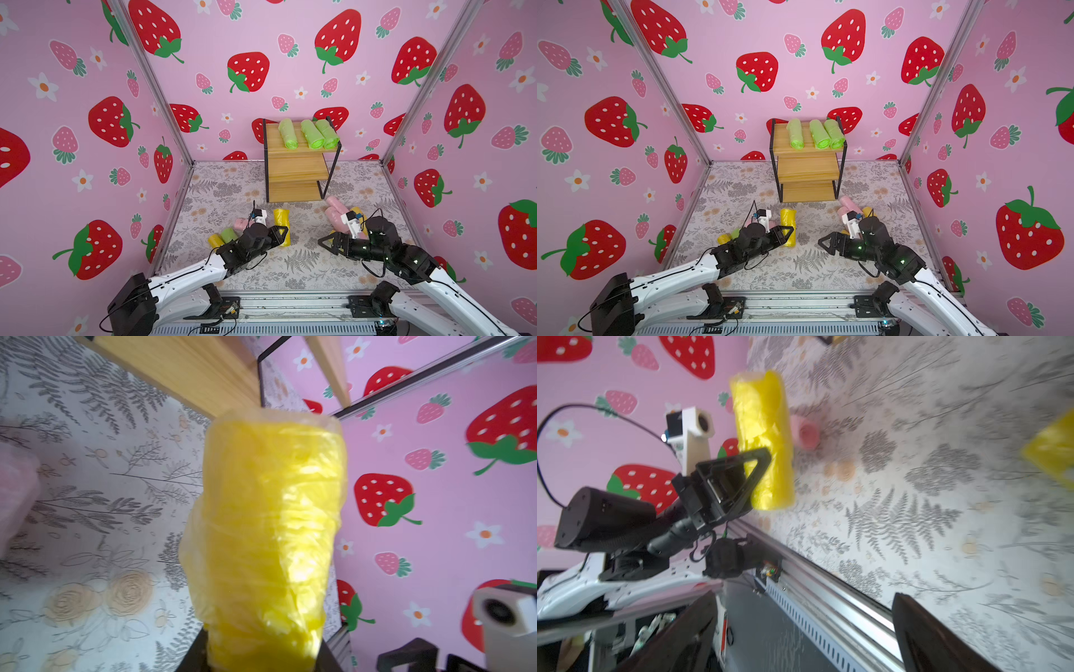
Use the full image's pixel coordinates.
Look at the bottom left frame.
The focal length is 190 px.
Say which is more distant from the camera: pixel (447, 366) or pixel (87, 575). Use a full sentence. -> Looking at pixel (447, 366) and pixel (87, 575), the one further back is pixel (447, 366).
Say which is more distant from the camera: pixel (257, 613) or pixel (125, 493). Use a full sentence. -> Looking at pixel (257, 613) and pixel (125, 493), the one further back is pixel (125, 493).
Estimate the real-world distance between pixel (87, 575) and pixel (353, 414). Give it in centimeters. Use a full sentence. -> The direct distance between pixel (87, 575) and pixel (353, 414) works out to 83.2cm.
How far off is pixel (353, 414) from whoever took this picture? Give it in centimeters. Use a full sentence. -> Pixel (353, 414) is at a depth of 70.4cm.
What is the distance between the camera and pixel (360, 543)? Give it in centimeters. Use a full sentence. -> From the look of it, pixel (360, 543) is 63.1cm from the camera.
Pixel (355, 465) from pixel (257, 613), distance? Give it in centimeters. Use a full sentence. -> The real-world distance between pixel (355, 465) and pixel (257, 613) is approximately 72.2cm.
